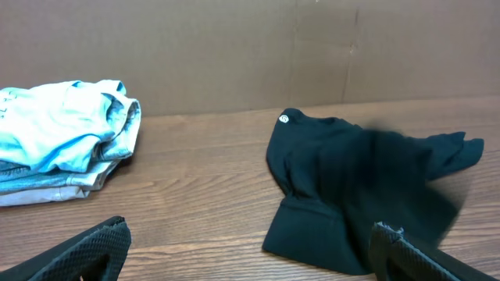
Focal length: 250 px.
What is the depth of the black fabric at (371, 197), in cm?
33.1
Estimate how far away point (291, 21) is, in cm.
54.7
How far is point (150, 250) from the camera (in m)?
0.283
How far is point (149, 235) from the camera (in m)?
0.302
